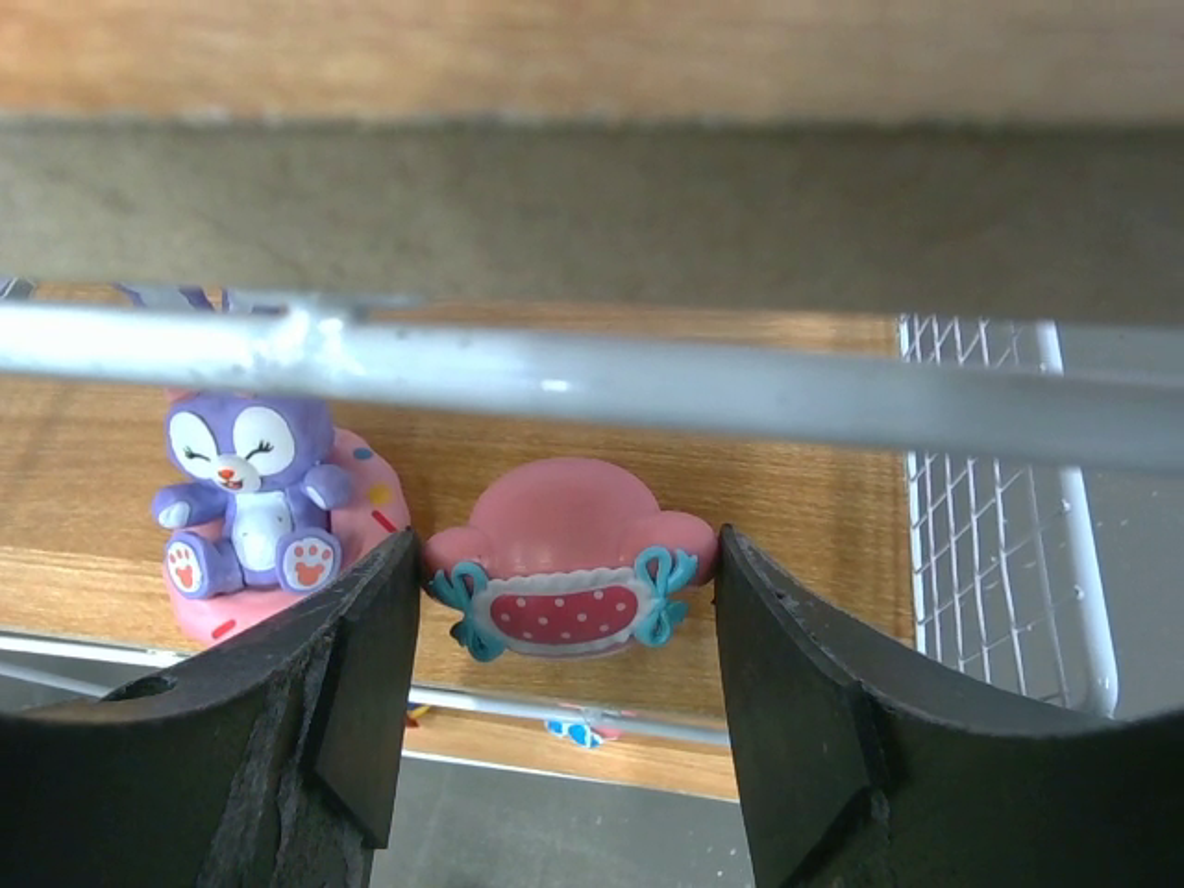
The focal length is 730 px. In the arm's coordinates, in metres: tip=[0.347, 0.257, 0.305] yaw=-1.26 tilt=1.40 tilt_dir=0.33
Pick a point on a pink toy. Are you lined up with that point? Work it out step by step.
Pink toy: pixel (568, 563)
Where the gripper would land, going straight down: (573, 548)
Error right in the picture ~ 0.001 m
Error up in the picture ~ -0.008 m
Picture right, in the arm's axes = (cos(yaw), sin(yaw)) = (cos(-1.26), sin(-1.26)) = (0.306, -0.952)
Picture up, in the arm's axes = (-sin(yaw), cos(yaw)) = (0.952, 0.306)
Move = error right * picture right + error up * picture up = 0.001 * (0.306, -0.952) + (-0.008) * (0.952, 0.306) = (-0.007, -0.003) m
Target = tip + move = (0.347, 0.257) + (-0.007, -0.003) = (0.340, 0.254) m
Distance to move = sqrt((-0.007)**2 + (-0.003)**2) = 0.008 m
Lined up (within 0.02 m)? 0.008 < 0.02, so yes
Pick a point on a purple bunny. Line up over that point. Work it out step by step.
Purple bunny: pixel (256, 452)
Where the gripper would land, going straight down: (573, 548)
Error right in the picture ~ -0.071 m
Error up in the picture ~ 0.024 m
Picture right, in the arm's axes = (cos(yaw), sin(yaw)) = (cos(-1.26), sin(-1.26)) = (0.306, -0.952)
Picture up, in the arm's axes = (-sin(yaw), cos(yaw)) = (0.952, 0.306)
Move = error right * picture right + error up * picture up = -0.071 * (0.306, -0.952) + 0.024 * (0.952, 0.306) = (0.001, 0.075) m
Target = tip + move = (0.347, 0.257) + (0.001, 0.075) = (0.348, 0.332) m
Distance to move = sqrt(0.001**2 + 0.075**2) = 0.075 m
Already lined up (within 0.02 m)? 0.075 >= 0.02, so no
